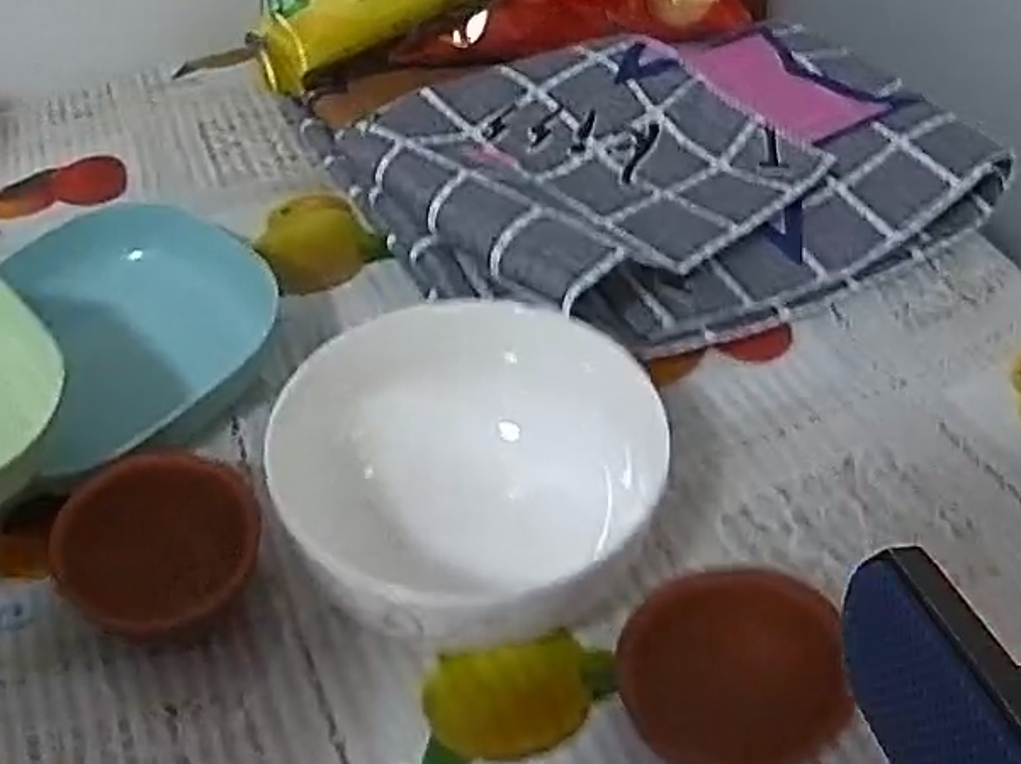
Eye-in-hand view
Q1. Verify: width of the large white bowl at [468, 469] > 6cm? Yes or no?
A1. Yes

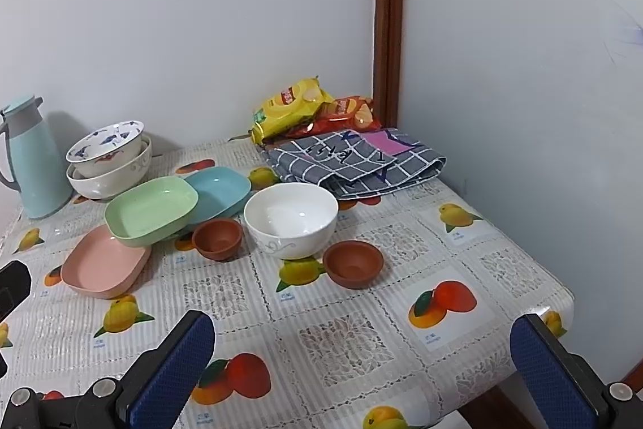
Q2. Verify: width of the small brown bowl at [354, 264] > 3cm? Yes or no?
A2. Yes

